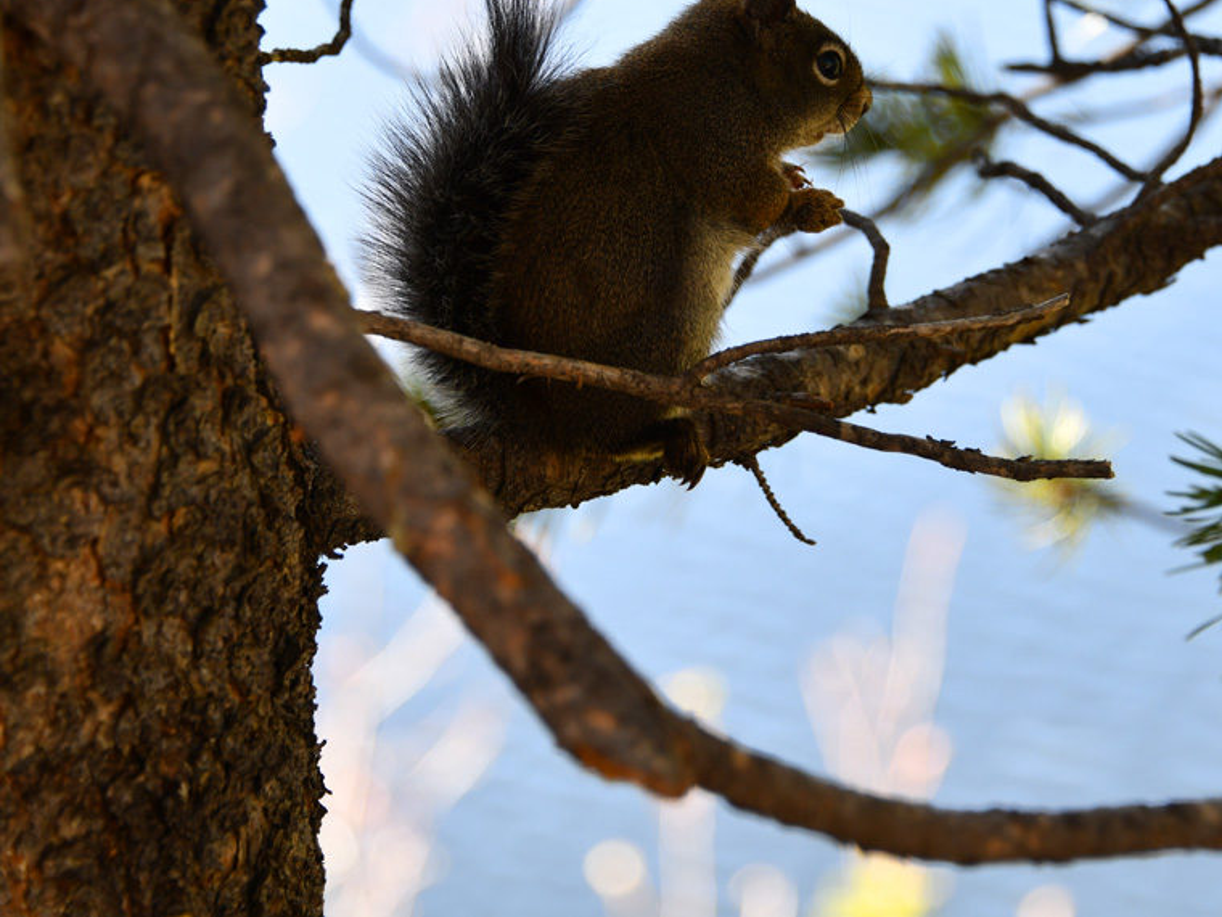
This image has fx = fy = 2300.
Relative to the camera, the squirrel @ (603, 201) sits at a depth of 73.7 cm.
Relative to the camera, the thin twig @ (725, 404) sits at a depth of 57.8 cm.
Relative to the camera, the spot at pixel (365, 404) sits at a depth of 42.5 cm.
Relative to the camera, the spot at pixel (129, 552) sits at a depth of 52.7 cm.
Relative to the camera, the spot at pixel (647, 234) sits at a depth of 74.4 cm.
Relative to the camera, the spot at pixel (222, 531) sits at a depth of 54.2 cm.
